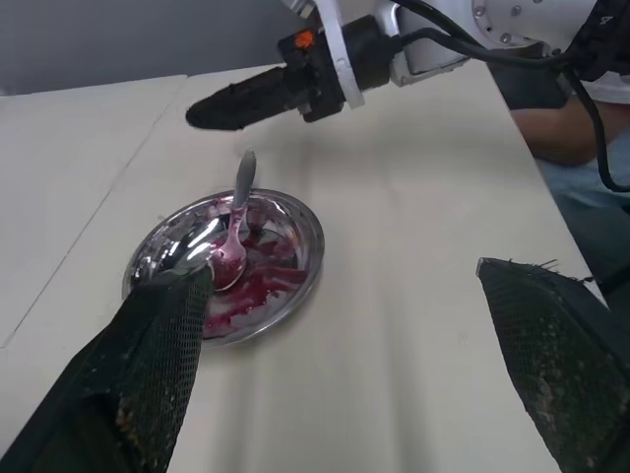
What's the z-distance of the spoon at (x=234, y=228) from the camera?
Approx. 30.0 centimeters
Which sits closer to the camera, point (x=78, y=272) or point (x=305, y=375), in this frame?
Point (x=305, y=375)
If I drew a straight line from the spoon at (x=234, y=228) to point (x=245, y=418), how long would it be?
Approx. 13.9 centimeters
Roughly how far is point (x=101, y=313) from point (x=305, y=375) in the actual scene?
Approx. 16.4 centimeters
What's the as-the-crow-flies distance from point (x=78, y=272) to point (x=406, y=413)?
Approx. 27.7 centimeters
